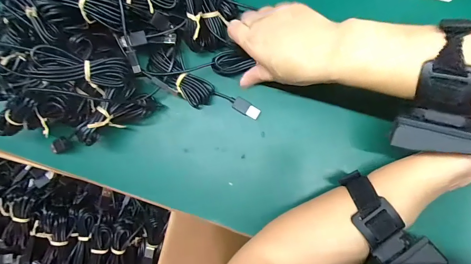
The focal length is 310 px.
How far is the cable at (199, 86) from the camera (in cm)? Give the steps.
Edges: (149, 58), (260, 113)
True size: about 14.0 cm
Apparent size = sqrt((260 - 149)^2 + (113 - 58)^2) = 124 px
Distance = focal length * true size / apparent size = 310 * 14.0 / 124 = 35.0 cm
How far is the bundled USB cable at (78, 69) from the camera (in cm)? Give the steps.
Edges: (30, 56), (131, 73)
True size: about 10.3 cm
Apparent size = sqrt((131 - 30)^2 + (73 - 56)^2) = 102 px
Distance = focal length * true size / apparent size = 310 * 10.3 / 102 = 31.3 cm
